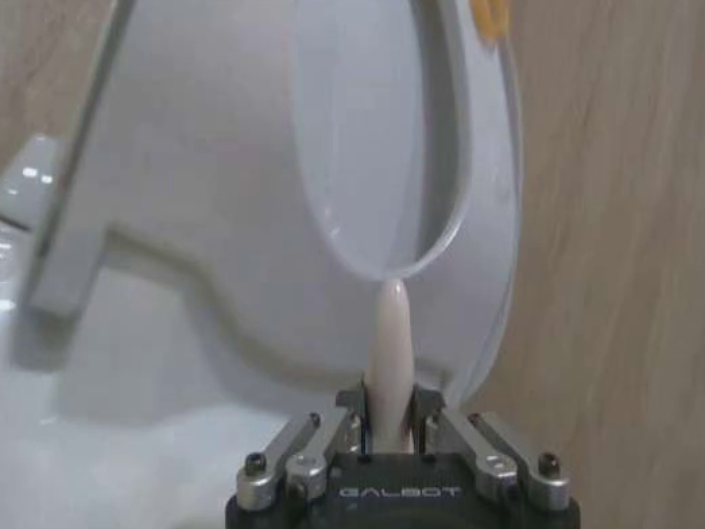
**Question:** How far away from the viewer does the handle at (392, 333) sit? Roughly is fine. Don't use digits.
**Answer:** One hundred eighty-three millimetres.

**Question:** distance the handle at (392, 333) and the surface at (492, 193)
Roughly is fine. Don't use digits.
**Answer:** Two hundred eighty-five millimetres.

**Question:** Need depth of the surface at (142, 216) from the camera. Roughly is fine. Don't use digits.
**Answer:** Two hundred sixty-three millimetres.

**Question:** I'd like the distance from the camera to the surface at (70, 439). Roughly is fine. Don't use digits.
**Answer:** Two hundred fifty-nine millimetres.

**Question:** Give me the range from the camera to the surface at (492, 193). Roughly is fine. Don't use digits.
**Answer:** Four hundred thirty millimetres.

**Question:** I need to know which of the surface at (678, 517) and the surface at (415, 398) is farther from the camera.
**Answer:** The surface at (678, 517).

